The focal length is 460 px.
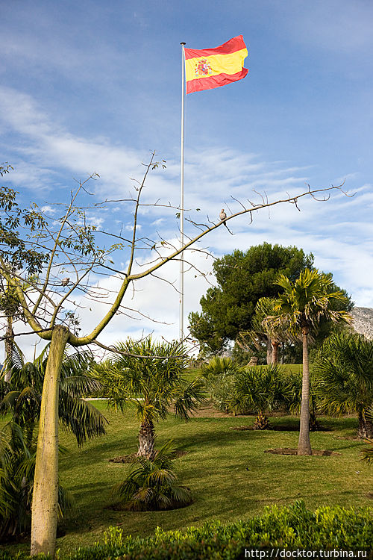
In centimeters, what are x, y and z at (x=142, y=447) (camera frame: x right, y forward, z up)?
(-126, 1302, -476)

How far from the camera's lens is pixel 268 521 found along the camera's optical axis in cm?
462

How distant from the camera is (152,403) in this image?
12781mm

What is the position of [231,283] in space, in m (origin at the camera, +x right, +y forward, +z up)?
(3.54, 35.91, -0.26)

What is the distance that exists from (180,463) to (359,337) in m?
8.11

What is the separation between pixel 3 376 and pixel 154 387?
174 inches

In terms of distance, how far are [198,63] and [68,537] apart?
18961 mm

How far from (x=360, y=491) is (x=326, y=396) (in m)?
6.73

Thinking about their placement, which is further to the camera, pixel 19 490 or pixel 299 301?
pixel 299 301

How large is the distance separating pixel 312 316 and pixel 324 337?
22343 millimetres

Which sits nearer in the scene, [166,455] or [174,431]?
[166,455]

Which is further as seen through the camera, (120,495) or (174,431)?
(174,431)

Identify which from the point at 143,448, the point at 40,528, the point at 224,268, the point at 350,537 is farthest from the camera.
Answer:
the point at 224,268

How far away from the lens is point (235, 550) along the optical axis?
390 centimetres

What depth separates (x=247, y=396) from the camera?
17672mm

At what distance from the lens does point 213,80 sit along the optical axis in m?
19.8

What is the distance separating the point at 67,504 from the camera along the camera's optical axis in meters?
8.32

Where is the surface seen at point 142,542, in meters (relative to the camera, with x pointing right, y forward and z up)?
(-0.42, 4.44, -2.54)

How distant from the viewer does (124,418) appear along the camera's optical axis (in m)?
21.5

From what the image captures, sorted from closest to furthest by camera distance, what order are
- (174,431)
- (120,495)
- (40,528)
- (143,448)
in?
(40,528), (120,495), (143,448), (174,431)

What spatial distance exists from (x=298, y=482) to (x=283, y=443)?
546 cm

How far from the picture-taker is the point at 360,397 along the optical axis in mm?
15141

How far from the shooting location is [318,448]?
48.0ft
